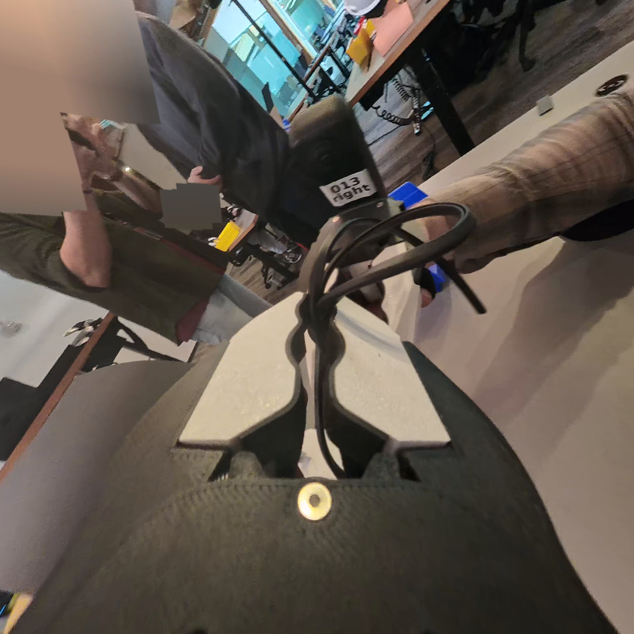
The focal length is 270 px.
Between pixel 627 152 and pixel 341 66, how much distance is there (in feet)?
20.663

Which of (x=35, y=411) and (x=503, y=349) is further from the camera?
(x=35, y=411)

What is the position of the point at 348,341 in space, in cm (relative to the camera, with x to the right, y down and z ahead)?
(1.1, 0.9, 9.4)

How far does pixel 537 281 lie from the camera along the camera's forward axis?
35.2 cm

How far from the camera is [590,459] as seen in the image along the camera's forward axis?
247mm

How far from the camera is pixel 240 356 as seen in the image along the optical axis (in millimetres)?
87

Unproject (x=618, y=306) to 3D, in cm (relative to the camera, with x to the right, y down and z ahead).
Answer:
(31.9, -1.1, 28.1)

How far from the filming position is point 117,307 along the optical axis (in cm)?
92.3

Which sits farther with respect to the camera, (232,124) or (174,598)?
(232,124)

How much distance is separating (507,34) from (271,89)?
4.278 meters

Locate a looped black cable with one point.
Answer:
[394, 219]

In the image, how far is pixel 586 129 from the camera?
25.3 centimetres

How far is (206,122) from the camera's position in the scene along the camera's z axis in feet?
3.120

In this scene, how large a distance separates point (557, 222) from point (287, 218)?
104.4cm

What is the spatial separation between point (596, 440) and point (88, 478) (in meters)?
0.587

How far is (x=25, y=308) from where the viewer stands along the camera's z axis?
3.311 m

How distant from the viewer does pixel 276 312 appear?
0.109 meters

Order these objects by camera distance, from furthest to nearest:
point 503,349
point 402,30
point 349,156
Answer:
1. point 402,30
2. point 503,349
3. point 349,156
